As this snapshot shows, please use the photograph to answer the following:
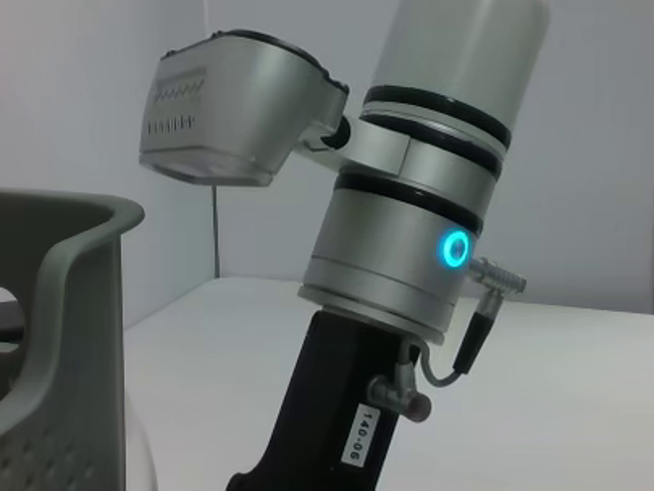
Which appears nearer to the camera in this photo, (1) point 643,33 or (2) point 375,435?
(2) point 375,435

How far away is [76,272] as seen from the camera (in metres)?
0.281

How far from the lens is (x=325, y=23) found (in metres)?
0.859

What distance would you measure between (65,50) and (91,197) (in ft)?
1.253

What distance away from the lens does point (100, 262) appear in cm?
29.8

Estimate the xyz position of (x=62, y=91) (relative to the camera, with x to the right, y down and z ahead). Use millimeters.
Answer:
(-188, -110, 693)

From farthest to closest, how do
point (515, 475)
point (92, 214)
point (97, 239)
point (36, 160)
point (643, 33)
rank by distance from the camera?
point (643, 33) → point (36, 160) → point (515, 475) → point (92, 214) → point (97, 239)

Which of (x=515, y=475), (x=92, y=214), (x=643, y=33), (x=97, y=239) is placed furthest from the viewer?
(x=643, y=33)

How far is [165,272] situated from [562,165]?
0.349 metres

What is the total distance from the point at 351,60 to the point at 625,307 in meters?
0.315

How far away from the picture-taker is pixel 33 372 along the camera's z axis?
0.884 feet

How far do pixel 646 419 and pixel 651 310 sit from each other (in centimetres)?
25.2

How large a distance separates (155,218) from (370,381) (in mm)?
508

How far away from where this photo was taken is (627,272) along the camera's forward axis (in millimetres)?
837

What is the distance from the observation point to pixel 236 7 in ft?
2.877

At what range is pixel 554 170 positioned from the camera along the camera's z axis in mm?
834

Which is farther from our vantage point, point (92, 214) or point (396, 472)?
point (396, 472)

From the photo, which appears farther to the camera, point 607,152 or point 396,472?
point 607,152

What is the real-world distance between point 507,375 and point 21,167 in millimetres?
356

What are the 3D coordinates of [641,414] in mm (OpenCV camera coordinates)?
(191, 102, 612)

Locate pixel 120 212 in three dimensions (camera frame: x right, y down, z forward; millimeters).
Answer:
(-68, -11, 321)

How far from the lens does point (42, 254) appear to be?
0.359m

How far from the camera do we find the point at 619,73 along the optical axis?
804 millimetres
